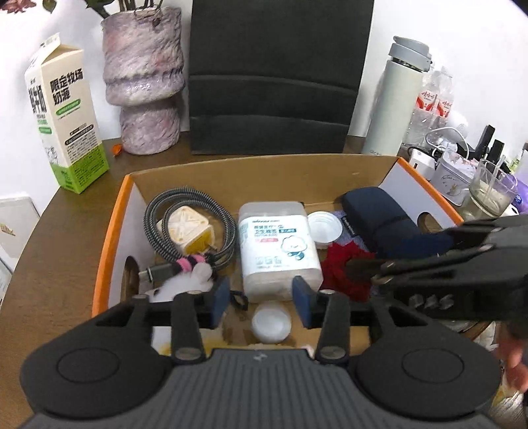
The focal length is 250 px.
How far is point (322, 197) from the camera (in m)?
0.29
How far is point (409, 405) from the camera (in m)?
0.04
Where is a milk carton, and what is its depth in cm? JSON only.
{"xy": [72, 130], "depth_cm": 23.6}
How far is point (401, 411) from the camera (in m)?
0.03
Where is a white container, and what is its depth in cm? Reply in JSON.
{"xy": [277, 246], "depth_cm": 19.4}
